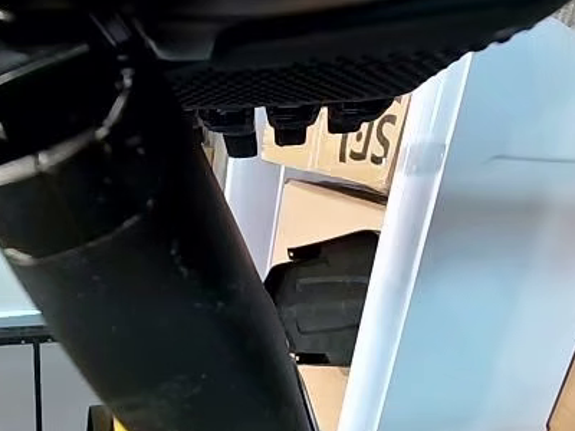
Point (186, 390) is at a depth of 0.07 m.
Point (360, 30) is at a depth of 0.06 m.
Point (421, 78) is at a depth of 0.07 m.
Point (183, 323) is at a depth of 0.06 m.
